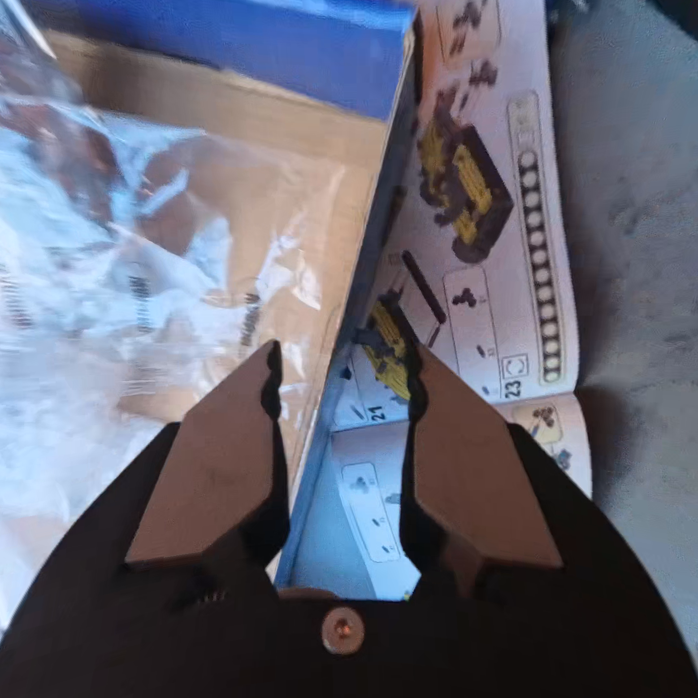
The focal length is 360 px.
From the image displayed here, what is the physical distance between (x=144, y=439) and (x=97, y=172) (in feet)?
0.444

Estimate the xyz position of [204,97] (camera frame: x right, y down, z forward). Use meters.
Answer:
(-0.066, -0.112, 0.175)

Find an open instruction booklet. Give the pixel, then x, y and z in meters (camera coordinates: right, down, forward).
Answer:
(489, 210), at (0.062, -0.059, 0.166)

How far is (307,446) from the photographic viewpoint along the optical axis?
0.481 feet

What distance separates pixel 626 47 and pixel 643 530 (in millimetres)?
225

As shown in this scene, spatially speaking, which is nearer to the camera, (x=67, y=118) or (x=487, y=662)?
(x=487, y=662)

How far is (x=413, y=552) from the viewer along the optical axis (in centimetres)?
7.4

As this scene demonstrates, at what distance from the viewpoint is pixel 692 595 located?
0.193m

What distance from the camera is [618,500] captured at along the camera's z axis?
0.189m

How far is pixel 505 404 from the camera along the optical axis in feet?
0.606

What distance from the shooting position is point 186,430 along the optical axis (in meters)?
0.088

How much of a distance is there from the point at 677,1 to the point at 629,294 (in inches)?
4.00

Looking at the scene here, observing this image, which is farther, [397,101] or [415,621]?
[397,101]

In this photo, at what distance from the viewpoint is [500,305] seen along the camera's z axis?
168 mm

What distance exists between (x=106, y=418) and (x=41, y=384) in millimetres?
33

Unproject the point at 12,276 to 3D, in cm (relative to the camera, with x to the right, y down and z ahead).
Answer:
(-14.8, -3.0, 16.1)

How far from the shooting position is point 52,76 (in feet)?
0.469

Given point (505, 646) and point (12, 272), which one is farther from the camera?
point (12, 272)
